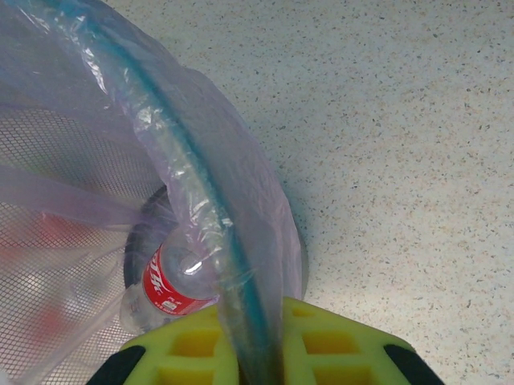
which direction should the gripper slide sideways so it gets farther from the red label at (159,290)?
right
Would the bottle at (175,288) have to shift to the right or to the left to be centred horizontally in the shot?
right
